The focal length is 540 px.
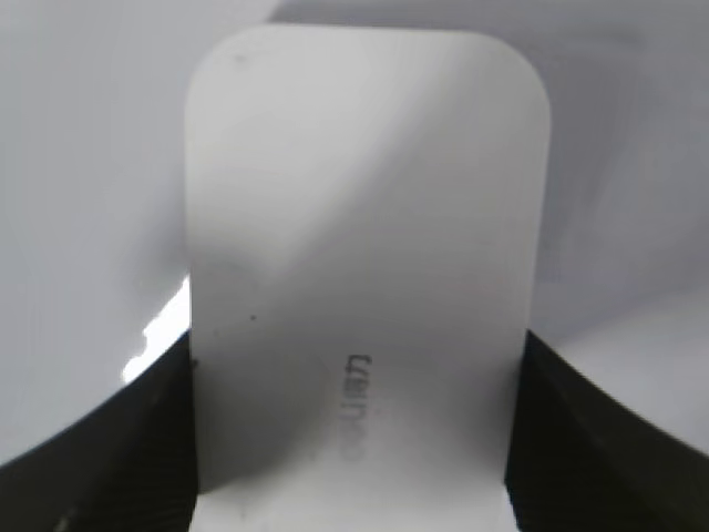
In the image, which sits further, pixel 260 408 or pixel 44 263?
pixel 44 263

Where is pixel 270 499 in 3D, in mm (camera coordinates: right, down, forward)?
(-17, 50, 109)

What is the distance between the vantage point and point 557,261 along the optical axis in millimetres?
128

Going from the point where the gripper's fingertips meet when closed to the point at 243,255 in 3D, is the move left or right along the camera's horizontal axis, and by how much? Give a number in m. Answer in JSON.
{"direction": "left", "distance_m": 0.020}

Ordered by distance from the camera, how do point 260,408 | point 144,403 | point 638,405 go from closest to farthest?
point 144,403 → point 260,408 → point 638,405

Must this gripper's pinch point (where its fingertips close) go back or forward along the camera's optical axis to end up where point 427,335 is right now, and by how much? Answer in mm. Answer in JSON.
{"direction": "back", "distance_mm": 19}

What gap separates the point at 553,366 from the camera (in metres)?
0.098

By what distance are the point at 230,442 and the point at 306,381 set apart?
2.0 cm

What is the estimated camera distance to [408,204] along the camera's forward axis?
98mm

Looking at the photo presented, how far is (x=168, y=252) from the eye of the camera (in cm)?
13.7

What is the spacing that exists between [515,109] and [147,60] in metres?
0.082

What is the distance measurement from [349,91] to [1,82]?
0.091m

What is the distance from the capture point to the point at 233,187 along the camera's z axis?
9.8cm

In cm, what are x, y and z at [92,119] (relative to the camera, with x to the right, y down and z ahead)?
(-6.2, -3.0, 12.9)

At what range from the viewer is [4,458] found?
0.161m

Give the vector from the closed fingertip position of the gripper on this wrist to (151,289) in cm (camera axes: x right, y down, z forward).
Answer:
(-5.2, -1.4, 2.0)

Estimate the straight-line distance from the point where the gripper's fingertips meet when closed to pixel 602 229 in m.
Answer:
0.064

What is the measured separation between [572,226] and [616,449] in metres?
0.063

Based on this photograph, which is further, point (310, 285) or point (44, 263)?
point (44, 263)

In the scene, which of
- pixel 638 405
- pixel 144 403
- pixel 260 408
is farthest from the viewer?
pixel 638 405

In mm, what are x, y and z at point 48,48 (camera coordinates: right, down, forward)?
(-71, -45, 126)

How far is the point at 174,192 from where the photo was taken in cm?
13.3

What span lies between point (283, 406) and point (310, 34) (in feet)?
0.224

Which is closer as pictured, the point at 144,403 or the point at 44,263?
the point at 144,403

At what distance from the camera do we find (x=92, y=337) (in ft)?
0.481

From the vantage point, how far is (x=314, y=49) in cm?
9.3
